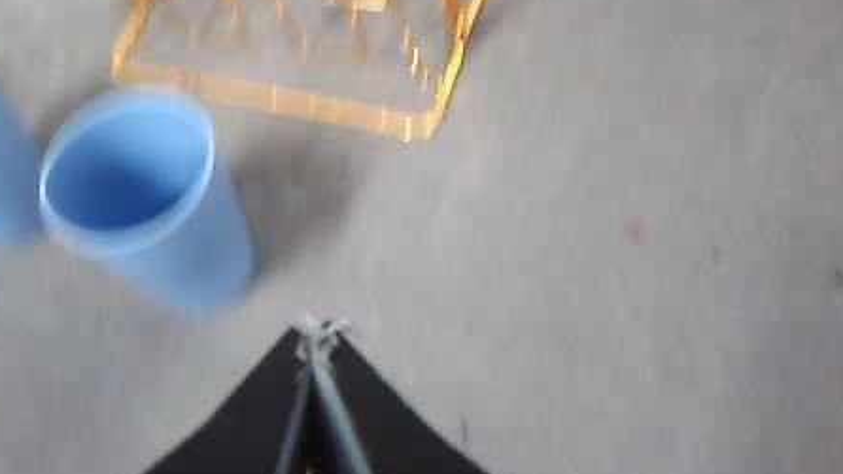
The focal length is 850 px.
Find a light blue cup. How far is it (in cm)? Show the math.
Position in the image: (140, 195)
Opposite edges: (101, 98), (175, 304)
Span in pixels = √((175 − 101)² + (304 − 98)²) = 219 px
Physical span ≈ 11.0 cm
Distance from the camera = focal length × physical span ÷ span in pixels = 850 × 11.0 ÷ 219 = 42.7 cm
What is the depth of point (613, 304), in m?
0.406
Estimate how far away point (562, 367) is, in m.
0.397
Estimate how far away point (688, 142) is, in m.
0.439
